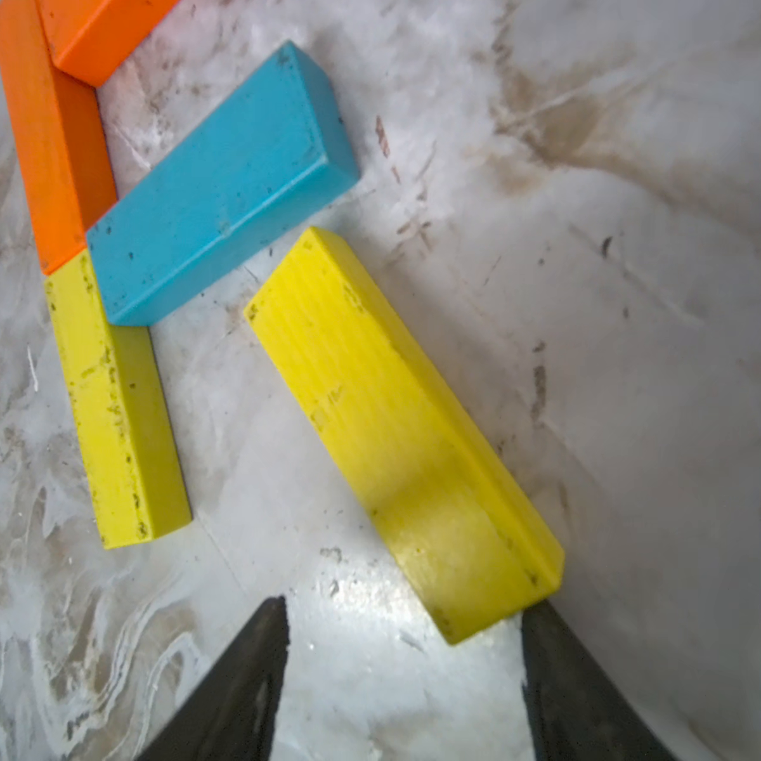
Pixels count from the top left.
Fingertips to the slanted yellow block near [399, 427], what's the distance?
0.041 meters
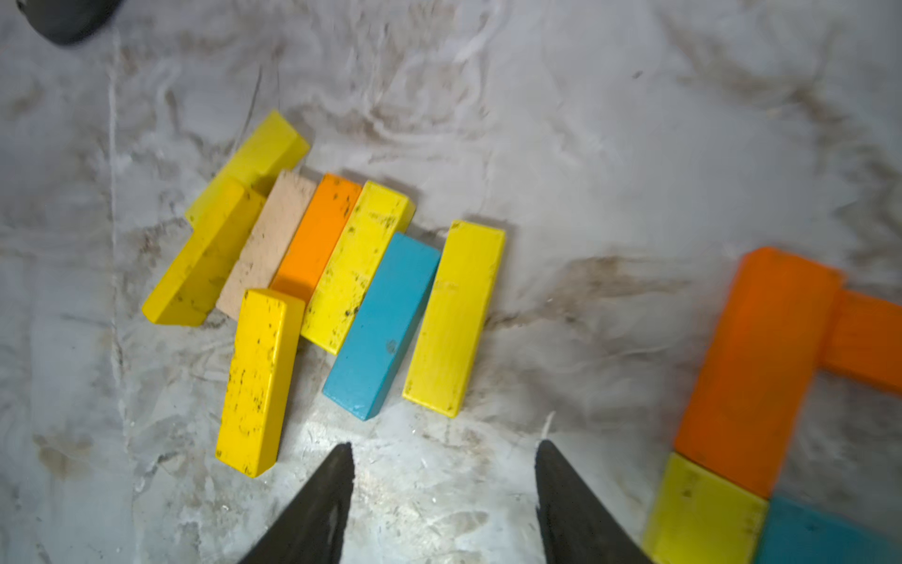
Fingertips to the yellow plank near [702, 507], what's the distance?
0.108 meters
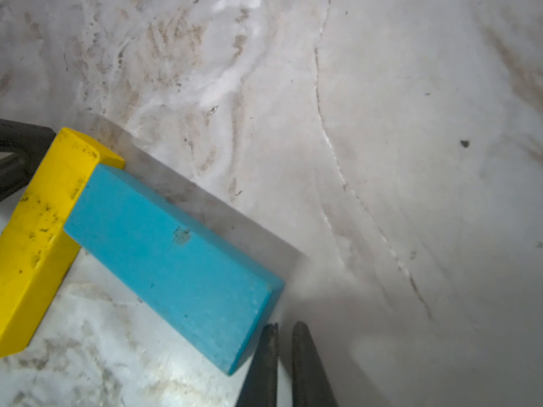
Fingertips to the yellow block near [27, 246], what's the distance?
0.115 meters
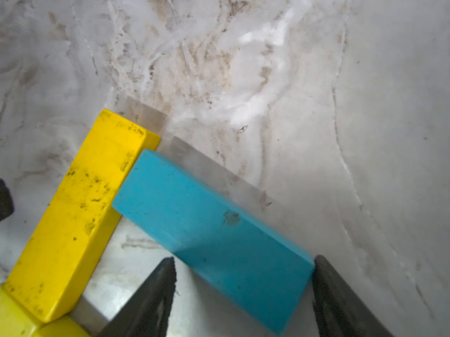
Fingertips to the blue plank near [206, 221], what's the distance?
0.026 meters
